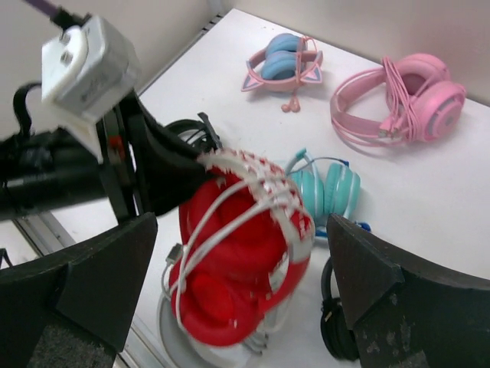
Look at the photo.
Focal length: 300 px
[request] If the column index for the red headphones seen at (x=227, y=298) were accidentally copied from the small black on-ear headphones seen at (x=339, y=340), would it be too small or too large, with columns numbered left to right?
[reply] too large
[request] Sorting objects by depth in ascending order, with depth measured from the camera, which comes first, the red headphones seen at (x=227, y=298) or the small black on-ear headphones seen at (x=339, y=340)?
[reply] the red headphones
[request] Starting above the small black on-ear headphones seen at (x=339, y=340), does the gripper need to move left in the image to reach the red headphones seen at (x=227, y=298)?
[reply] yes
